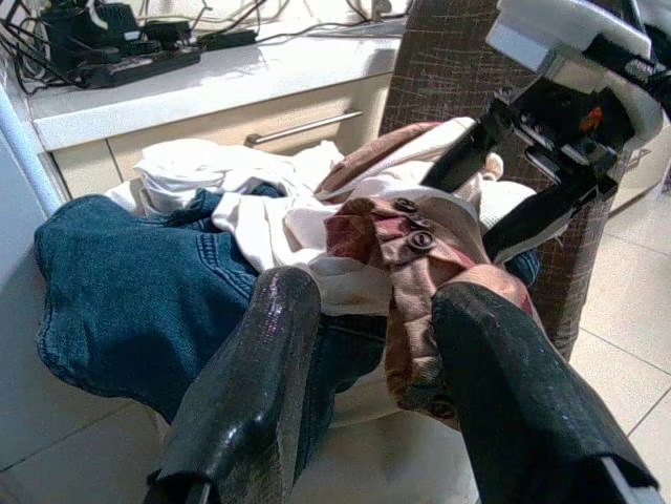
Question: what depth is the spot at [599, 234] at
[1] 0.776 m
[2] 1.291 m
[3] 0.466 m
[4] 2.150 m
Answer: [3] 0.466 m

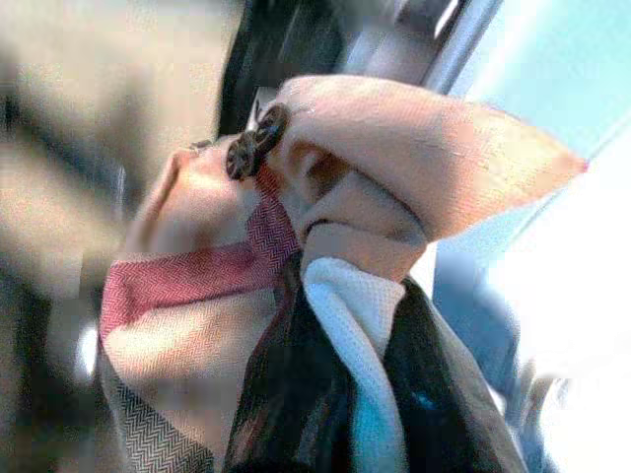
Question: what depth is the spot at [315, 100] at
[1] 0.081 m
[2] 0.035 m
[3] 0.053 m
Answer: [1] 0.081 m

